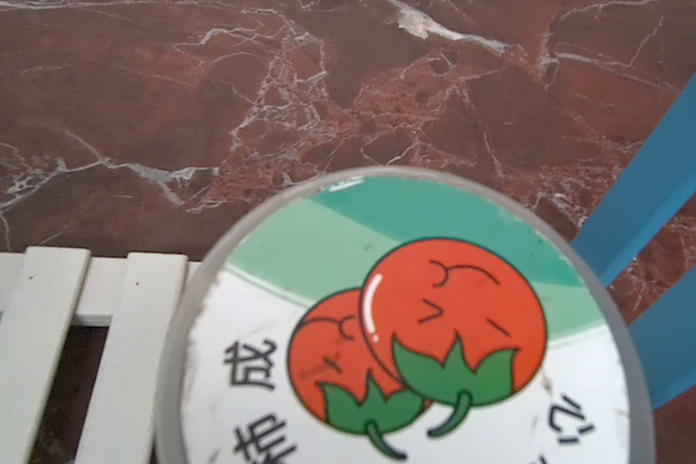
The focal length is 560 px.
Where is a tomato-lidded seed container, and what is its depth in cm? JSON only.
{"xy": [393, 265], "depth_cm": 9.4}
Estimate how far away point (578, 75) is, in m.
0.32
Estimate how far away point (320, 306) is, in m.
0.09
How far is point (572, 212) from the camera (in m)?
0.26
